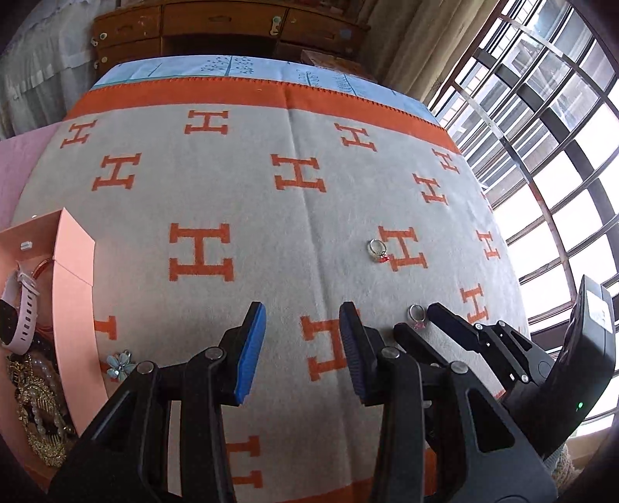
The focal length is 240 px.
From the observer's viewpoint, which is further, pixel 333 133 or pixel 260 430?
pixel 333 133

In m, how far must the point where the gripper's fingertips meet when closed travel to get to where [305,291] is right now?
0.032

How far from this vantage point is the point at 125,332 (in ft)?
0.374

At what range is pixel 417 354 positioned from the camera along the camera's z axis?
137mm

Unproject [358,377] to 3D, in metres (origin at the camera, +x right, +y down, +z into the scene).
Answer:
(0.019, 0.047, 0.072)

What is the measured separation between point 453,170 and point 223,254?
0.358 meters

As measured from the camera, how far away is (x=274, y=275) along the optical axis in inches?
6.38

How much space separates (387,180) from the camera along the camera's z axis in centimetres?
24.4

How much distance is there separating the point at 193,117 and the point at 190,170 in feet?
0.275

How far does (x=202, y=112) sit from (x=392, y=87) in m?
0.658

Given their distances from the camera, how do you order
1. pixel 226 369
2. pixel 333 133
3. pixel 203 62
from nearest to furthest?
pixel 226 369 < pixel 333 133 < pixel 203 62

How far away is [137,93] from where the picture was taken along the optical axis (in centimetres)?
21.2

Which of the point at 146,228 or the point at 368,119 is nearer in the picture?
the point at 146,228

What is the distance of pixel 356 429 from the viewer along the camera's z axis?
0.125 metres

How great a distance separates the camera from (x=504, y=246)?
278mm

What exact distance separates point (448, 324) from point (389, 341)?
5.3 cm

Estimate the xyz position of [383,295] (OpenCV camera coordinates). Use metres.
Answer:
(0.063, 0.043, 0.178)

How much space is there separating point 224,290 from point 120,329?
0.081 metres

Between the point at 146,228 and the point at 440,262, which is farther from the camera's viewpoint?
the point at 440,262

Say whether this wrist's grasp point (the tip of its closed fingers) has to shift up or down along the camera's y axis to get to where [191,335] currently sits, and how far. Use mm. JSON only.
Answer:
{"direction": "down", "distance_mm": 24}

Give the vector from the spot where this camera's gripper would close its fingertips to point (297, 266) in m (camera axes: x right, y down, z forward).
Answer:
(-0.004, -0.017, 0.040)

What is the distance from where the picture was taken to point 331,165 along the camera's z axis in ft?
0.750

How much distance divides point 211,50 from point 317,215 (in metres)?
1.025

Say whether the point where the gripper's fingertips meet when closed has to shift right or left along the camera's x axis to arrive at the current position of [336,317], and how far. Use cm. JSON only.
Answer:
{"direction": "right", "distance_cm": 2.4}

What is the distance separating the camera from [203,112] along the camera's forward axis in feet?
0.716

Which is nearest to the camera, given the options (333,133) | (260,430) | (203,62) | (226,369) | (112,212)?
(226,369)

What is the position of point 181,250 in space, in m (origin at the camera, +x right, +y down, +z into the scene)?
(-0.085, 0.006, 0.150)
